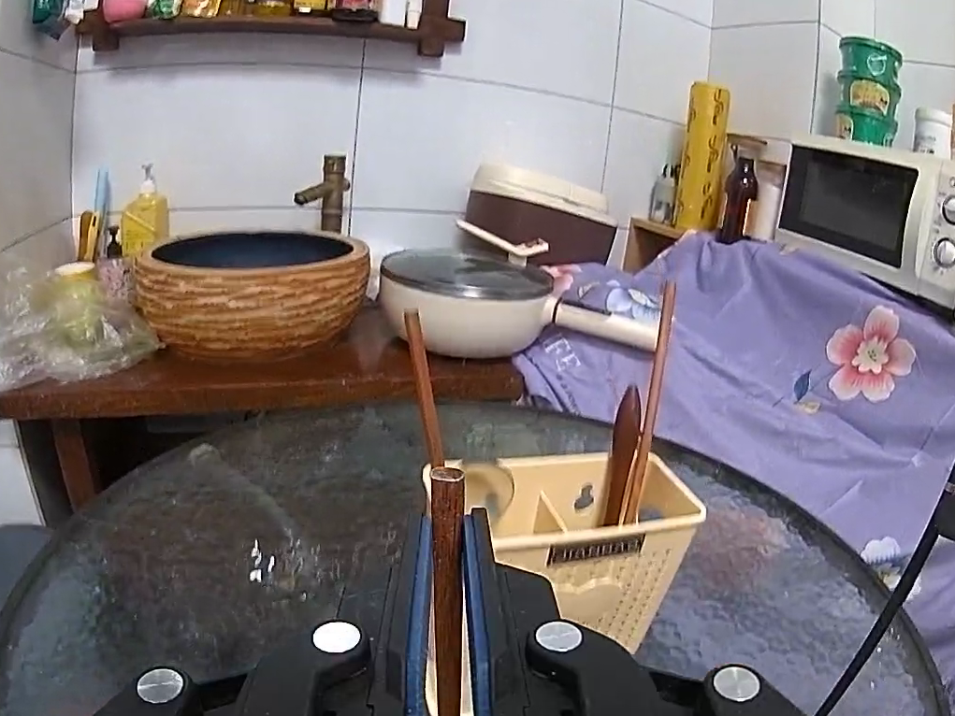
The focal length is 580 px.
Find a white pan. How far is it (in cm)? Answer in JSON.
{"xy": [467, 302], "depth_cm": 81.5}
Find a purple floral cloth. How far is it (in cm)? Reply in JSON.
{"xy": [827, 386], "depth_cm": 78.5}
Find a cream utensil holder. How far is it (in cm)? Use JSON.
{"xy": [602, 554], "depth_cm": 26.8}
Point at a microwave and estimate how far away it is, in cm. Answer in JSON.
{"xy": [874, 208], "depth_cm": 79.6}
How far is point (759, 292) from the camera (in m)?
0.964
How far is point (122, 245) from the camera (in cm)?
93.7
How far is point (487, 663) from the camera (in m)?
0.073
